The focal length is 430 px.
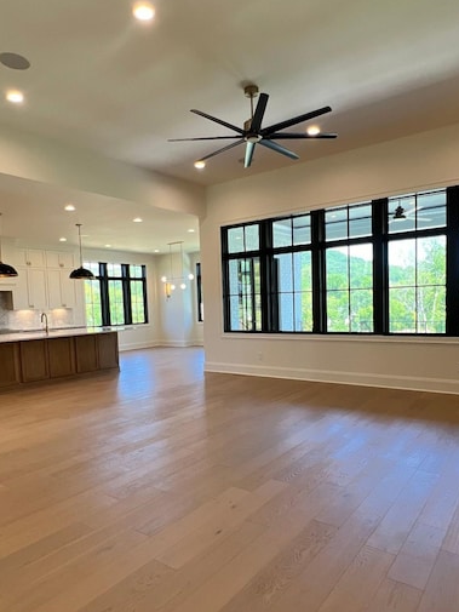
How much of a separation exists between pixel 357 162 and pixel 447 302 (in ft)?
7.49

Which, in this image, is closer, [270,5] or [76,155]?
[270,5]

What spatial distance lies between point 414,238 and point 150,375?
4.89m

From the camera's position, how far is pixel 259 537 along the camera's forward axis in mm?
2246

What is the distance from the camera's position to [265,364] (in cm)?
715

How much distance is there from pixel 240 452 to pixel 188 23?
3337mm

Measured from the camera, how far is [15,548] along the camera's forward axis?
2.23m

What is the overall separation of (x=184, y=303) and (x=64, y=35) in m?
9.37

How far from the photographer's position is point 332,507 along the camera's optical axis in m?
2.56

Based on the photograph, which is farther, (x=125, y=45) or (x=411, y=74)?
(x=411, y=74)

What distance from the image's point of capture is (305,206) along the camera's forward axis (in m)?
6.63

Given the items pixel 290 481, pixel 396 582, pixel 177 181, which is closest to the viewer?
pixel 396 582

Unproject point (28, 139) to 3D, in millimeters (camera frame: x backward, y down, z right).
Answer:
(-5128, -1893, -2323)

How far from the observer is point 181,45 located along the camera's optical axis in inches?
140

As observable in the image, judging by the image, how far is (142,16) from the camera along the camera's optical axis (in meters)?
3.18

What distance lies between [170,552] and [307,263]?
5.28 metres

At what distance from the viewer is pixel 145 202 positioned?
6621 millimetres

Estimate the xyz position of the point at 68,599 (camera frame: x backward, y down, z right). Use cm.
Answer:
(-181, 130, -71)

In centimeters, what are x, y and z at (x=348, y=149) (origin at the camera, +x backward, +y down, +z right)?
(-615, -215, 166)

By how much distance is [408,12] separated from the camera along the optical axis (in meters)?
3.28

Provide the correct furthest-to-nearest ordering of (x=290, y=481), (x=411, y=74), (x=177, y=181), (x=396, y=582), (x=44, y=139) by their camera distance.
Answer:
(x=177, y=181) > (x=44, y=139) > (x=411, y=74) > (x=290, y=481) > (x=396, y=582)

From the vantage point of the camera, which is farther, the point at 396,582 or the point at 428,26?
the point at 428,26

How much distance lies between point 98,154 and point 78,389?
136 inches
